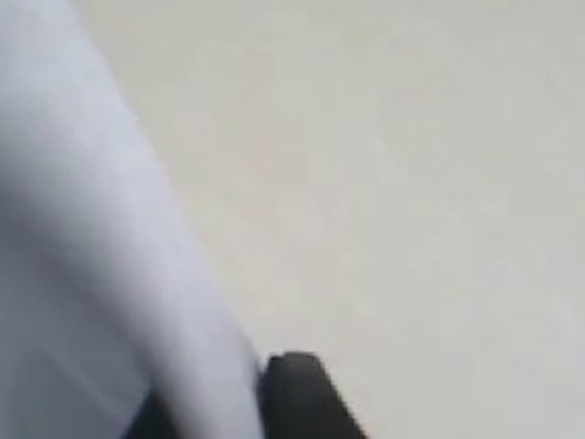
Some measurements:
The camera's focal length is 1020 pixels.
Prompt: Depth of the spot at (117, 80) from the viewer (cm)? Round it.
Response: 36

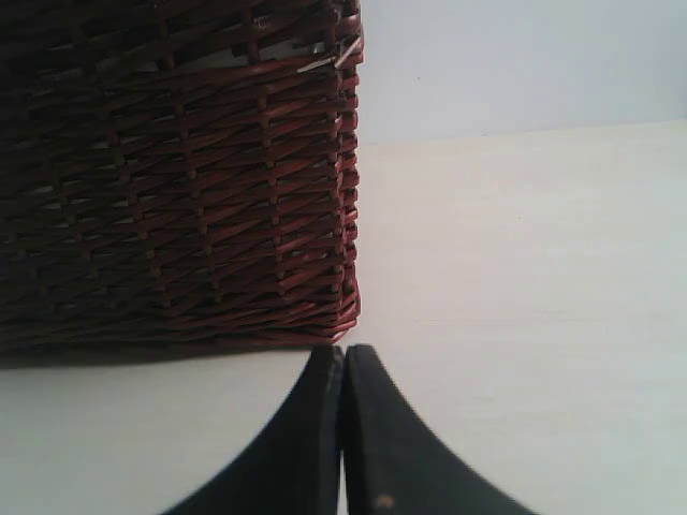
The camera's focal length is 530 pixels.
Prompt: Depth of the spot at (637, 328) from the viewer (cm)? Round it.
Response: 37

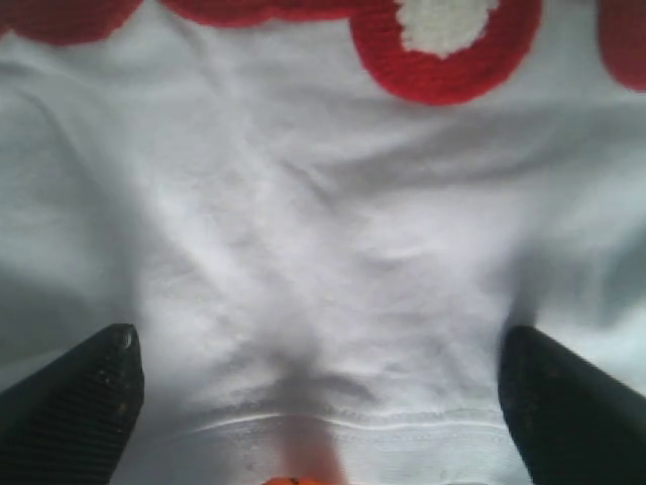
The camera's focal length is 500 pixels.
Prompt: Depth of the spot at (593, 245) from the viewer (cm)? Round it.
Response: 11

